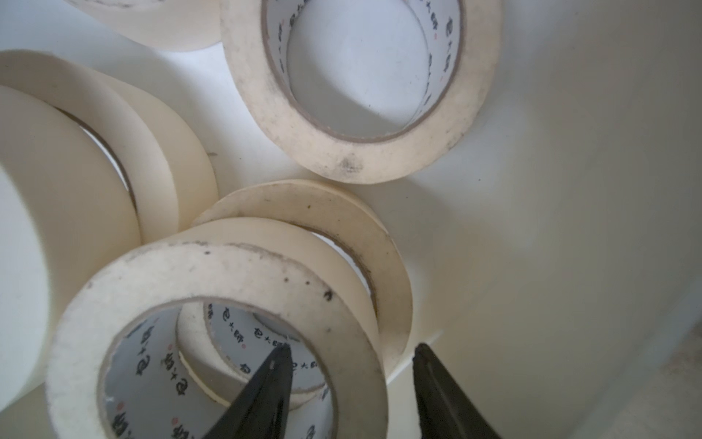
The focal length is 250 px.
### Operator check: the roll at (227, 274) left or right of TCP?
left

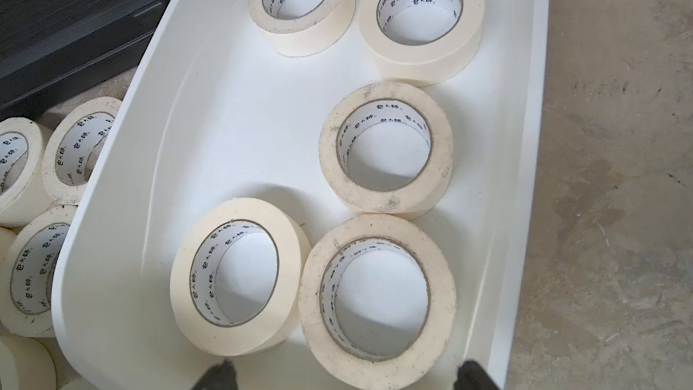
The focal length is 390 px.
### Operator check: the storage box at (197, 108) left or right of TCP?
left

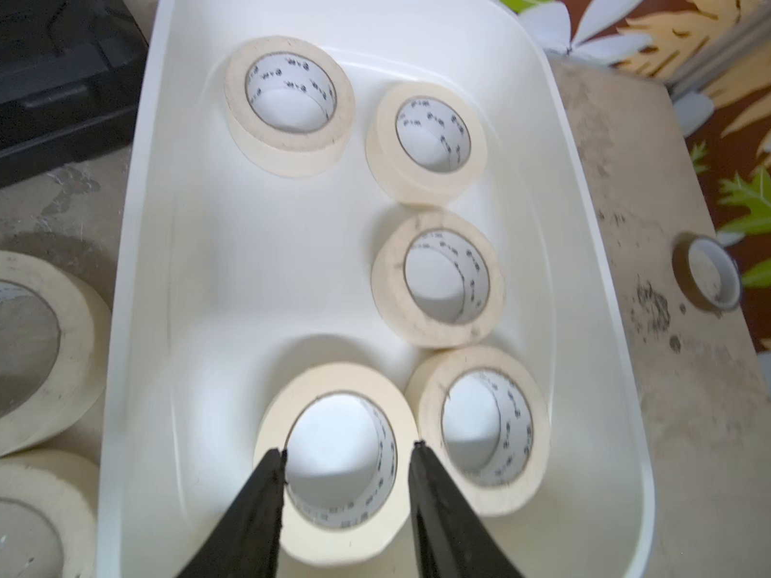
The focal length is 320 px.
### Operator check: the art tape at (436, 332) left or right of TCP?
right

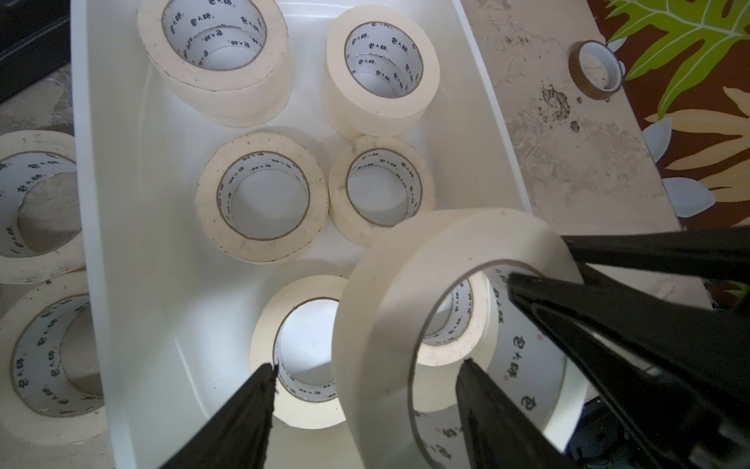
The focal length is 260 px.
### Operator check: the masking-tape roll at (426, 243) left or right of TCP?
right

